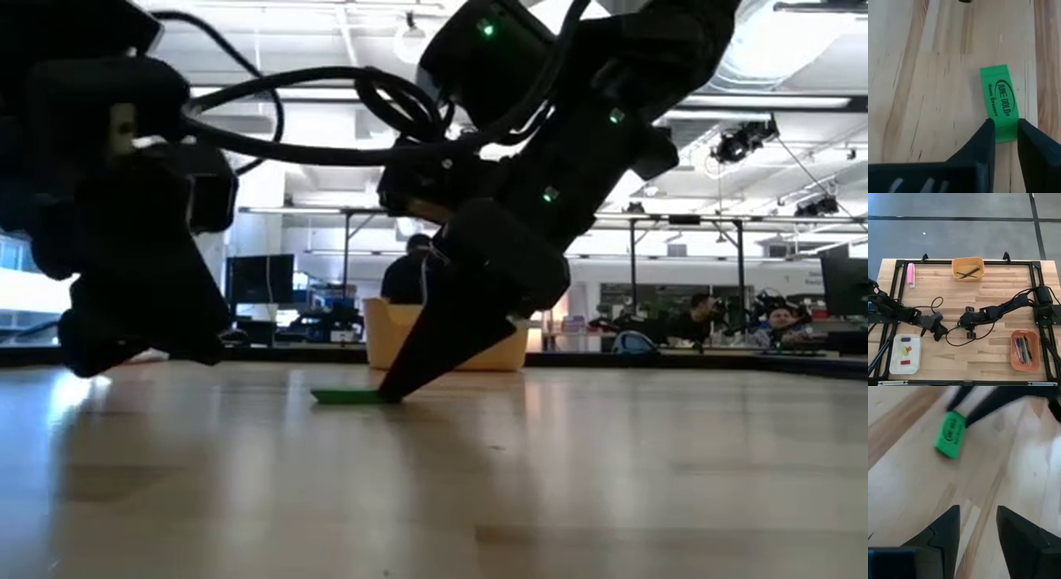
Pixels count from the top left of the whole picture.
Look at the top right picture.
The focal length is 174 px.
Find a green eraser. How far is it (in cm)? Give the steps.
Location: (1000, 102)
Endpoints: (992, 66), (1009, 140)
Size in the image = √((1009 - 992)² + (140 - 66)²) = 76 px
Real size ≈ 4.6 cm
Distance from the camera = focal length × real size / size in the image = 174 × 4.6 / 76 = 10.5 cm
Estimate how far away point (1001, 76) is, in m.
0.107
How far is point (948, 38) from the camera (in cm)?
12.0
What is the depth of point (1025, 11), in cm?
12.8
